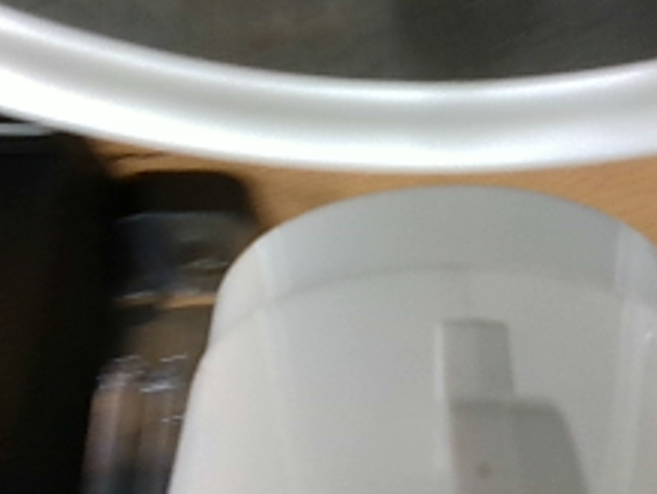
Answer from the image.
* **depth reading for the point at (251,143) (cm):** 17.8
* **the point at (103,474) camera distance (cm):** 45.1
* **the point at (462,134) to the point at (94,194) dist (cm):** 39.0
* **the point at (191,164) distance from viewpoint (cm):** 55.3
* **distance from camera to the point at (553,140) (cm):** 17.1
* **depth to the point at (462,134) (cm):** 17.4
* **the point at (94,194) camera range (cm):** 53.1
